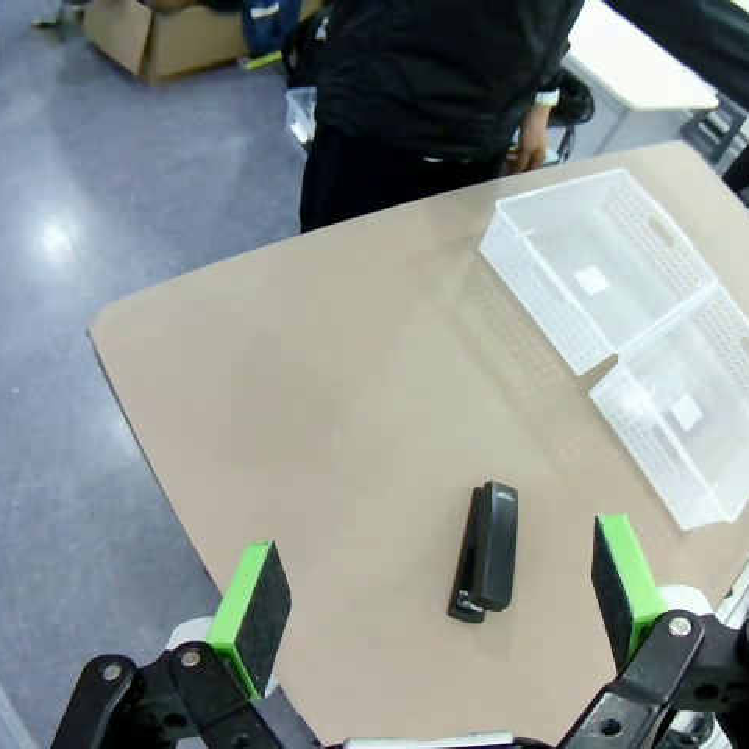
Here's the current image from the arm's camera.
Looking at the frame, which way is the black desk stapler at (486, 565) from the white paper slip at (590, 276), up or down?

Down

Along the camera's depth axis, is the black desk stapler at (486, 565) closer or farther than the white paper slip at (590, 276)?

Closer

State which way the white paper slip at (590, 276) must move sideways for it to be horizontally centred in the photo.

Left

